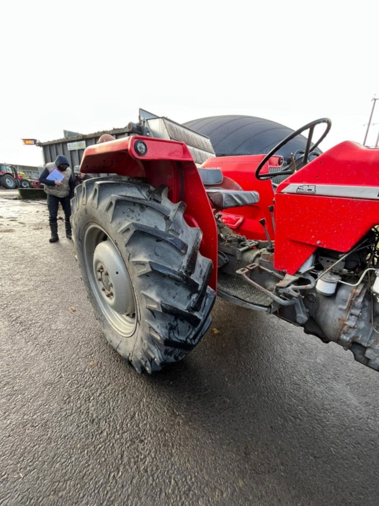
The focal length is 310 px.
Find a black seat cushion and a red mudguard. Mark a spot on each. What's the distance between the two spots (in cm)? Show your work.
Black seat cushion: at (231, 198), depth ~ 258.6 cm
Red mudguard: at (165, 173), depth ~ 221.1 cm
Difference across the image ~ 53.8 cm
Depth difference = 258.6 - 221.1 = 37.5 cm
Total distance = sqrt(difference across the image**2 + depth difference**2) = sqrt(53.8**2 + 37.5**2) = 65.6 cm
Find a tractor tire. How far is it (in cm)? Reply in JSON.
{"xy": [142, 270], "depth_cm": 181.9}
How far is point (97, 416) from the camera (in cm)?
198.7
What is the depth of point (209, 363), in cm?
245.8
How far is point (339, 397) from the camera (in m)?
2.203
